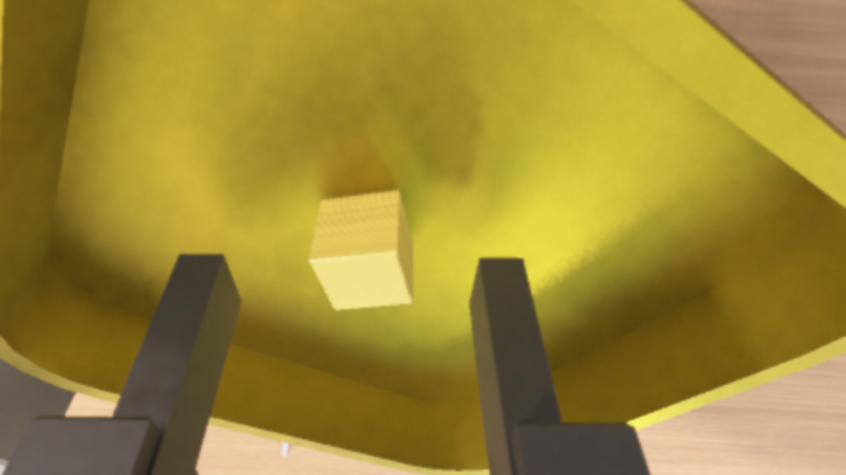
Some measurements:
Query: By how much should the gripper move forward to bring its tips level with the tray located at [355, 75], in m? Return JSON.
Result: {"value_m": 0.016}
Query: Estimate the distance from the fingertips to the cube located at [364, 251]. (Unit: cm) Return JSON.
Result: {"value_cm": 1.7}
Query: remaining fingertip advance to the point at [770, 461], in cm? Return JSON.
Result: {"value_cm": 1.1}
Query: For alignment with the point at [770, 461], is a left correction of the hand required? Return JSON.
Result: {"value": false}
